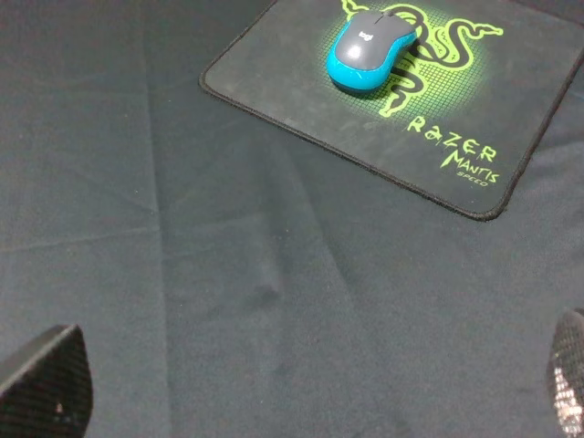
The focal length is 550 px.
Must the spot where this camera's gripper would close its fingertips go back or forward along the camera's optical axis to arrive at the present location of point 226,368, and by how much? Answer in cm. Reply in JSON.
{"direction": "forward", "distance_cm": 21.5}

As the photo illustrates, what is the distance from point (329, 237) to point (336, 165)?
0.065 m

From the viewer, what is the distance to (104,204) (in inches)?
15.92

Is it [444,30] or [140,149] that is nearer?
[140,149]

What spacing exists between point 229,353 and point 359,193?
0.152m

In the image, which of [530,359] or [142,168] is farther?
[142,168]

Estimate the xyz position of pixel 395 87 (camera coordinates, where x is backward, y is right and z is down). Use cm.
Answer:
(-46.8, 8.4, -11.4)

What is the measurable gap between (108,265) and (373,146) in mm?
216

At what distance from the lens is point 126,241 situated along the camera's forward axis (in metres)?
0.388

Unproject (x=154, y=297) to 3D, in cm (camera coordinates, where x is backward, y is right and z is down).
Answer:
(-36.4, -9.3, 4.9)

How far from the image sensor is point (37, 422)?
0.083 m

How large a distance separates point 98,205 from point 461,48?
334 mm

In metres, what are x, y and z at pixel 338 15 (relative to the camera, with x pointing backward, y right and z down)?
(-0.516, 0.039, -0.192)

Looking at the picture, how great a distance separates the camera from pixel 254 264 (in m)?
0.378

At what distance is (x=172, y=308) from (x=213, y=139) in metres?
0.146

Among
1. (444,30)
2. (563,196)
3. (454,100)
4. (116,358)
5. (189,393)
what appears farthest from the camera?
(444,30)

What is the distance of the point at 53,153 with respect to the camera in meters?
0.430

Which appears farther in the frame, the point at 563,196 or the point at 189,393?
the point at 563,196

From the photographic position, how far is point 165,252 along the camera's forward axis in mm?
383

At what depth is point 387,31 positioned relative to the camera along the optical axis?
1.485ft

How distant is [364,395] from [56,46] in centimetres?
40.1

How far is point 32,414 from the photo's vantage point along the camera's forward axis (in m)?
0.088

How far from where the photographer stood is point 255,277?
37.3cm

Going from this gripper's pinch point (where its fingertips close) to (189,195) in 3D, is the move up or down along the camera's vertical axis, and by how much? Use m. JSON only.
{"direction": "up", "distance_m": 0.049}

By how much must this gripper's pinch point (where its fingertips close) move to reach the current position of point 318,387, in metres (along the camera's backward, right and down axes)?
(-0.210, 0.010, 0.069)

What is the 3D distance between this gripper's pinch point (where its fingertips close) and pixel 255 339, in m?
0.231

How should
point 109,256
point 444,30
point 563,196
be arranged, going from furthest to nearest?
1. point 444,30
2. point 563,196
3. point 109,256
